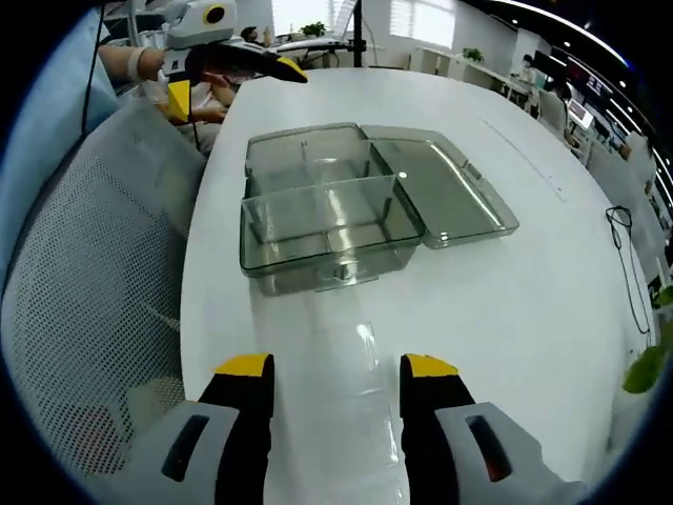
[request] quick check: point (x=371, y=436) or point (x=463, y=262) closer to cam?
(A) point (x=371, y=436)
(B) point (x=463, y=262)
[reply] (A) point (x=371, y=436)
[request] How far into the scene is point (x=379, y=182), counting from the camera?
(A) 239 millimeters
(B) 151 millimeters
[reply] (B) 151 millimeters
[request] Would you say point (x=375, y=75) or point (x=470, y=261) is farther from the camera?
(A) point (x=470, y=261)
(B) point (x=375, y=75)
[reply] (B) point (x=375, y=75)
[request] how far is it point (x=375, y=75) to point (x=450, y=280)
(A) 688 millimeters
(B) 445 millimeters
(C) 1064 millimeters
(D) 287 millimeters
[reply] (A) 688 millimeters
